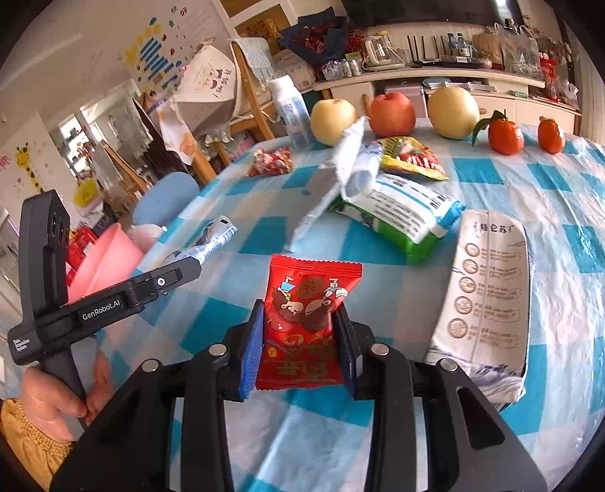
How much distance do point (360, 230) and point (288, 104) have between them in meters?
0.27

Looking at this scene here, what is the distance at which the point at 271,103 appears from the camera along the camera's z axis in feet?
4.37

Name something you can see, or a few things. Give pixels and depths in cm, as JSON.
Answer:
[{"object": "red snack packet", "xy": [304, 322], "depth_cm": 10.1}]

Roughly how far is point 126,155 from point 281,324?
1954 millimetres

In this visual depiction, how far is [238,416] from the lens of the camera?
0.12 metres

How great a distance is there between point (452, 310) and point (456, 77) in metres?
1.44

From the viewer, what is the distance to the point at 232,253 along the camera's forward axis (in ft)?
0.79

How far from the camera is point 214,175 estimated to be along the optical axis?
140.0 cm

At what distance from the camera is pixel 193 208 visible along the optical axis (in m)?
0.37

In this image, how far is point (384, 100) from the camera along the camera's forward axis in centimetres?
26.8

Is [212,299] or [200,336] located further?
[212,299]

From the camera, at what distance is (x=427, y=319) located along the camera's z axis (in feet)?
0.41

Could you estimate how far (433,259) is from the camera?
0.15 m

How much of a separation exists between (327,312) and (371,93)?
4.396 ft

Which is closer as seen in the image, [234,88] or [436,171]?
[436,171]

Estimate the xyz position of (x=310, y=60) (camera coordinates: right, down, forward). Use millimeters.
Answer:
(67, -1129, 1067)

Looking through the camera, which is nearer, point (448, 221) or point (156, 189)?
point (448, 221)

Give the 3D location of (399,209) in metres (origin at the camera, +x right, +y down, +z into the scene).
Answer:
(0.078, -0.029, 0.165)
